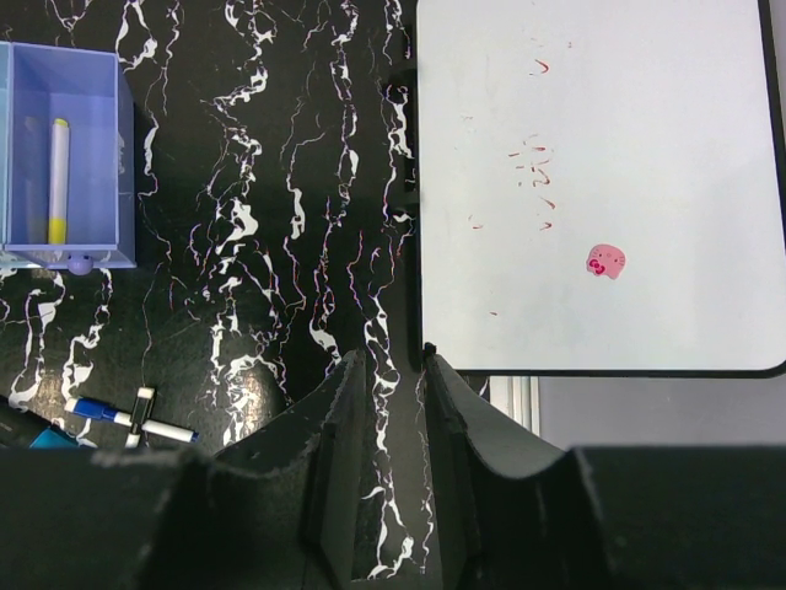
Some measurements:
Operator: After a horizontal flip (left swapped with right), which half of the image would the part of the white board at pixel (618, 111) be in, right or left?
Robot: left
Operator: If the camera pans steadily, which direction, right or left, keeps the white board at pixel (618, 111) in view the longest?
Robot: right
